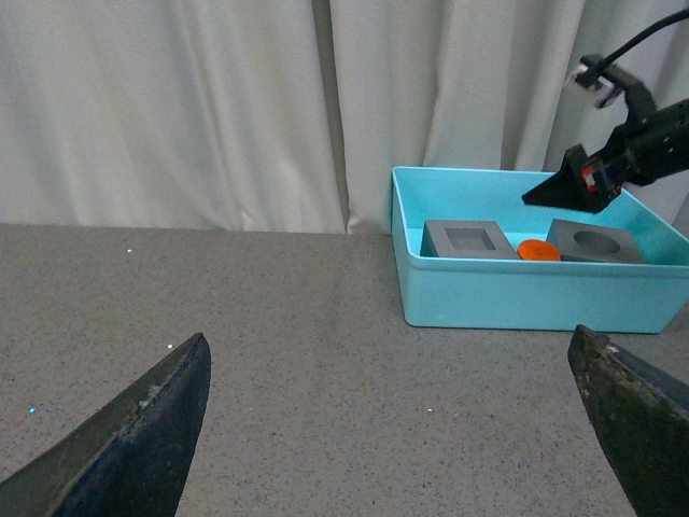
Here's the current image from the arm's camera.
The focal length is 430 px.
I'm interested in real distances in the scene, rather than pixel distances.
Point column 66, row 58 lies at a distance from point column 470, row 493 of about 26 inches.
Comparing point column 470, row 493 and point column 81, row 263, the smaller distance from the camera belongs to point column 470, row 493.
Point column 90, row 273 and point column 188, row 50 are 12 inches apart.
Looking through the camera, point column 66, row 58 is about 21 inches away.
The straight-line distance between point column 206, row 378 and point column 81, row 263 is 23 inches.
